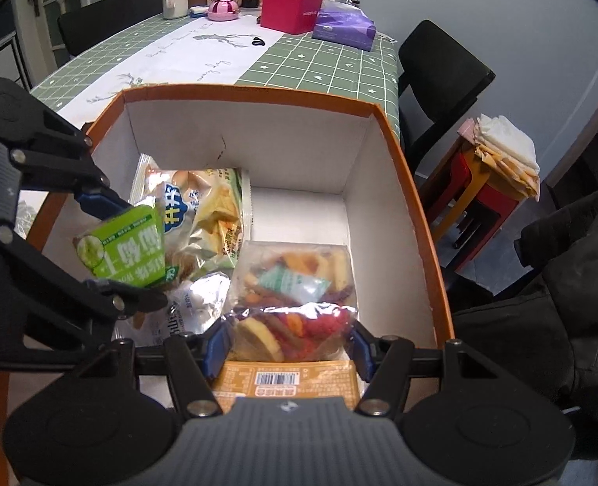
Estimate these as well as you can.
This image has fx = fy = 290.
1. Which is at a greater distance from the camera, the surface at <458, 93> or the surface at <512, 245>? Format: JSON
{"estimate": "surface at <512, 245>"}
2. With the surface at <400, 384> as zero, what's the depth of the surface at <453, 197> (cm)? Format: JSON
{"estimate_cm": 80.7}
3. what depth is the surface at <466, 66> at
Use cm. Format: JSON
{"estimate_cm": 43.5}
